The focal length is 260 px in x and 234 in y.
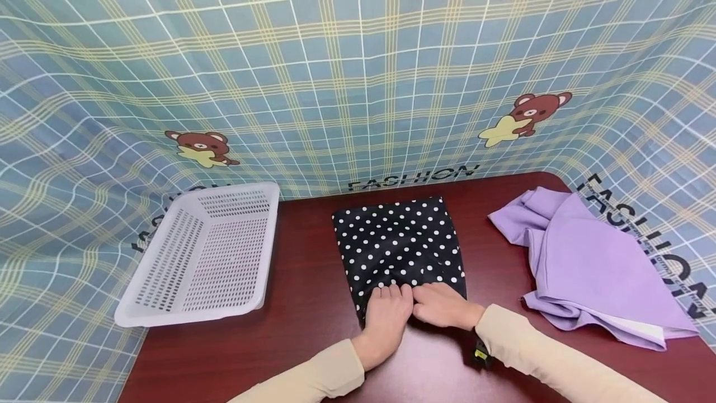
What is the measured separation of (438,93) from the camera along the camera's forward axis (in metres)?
0.426

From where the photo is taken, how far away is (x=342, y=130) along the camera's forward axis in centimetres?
47.6

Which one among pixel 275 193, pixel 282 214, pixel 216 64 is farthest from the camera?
pixel 282 214

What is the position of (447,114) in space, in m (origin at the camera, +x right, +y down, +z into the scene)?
(0.161, -0.169, 0.465)

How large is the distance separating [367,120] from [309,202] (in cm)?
35.5

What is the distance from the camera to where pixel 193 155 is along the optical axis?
0.556 meters

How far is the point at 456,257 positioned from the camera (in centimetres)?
56.3

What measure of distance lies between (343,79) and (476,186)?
502 mm

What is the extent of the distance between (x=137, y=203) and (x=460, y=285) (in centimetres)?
68.6

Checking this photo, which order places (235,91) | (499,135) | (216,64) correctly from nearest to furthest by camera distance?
1. (216,64)
2. (235,91)
3. (499,135)

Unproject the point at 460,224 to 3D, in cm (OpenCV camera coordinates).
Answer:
(25.0, 6.0, 62.9)

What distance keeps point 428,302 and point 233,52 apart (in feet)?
1.643

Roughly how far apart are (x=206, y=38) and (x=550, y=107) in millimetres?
578

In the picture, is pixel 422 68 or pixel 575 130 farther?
pixel 575 130

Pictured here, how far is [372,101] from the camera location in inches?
16.69

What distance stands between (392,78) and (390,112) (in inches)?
2.52

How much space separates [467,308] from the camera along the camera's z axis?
42.0 centimetres

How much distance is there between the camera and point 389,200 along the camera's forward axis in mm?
701

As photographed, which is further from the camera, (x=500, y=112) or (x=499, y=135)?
(x=499, y=135)

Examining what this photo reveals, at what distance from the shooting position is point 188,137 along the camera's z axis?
0.486 m

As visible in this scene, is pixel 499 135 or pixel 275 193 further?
pixel 275 193

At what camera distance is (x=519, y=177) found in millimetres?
735

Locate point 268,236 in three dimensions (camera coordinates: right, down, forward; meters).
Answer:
(-0.183, 0.080, 0.546)
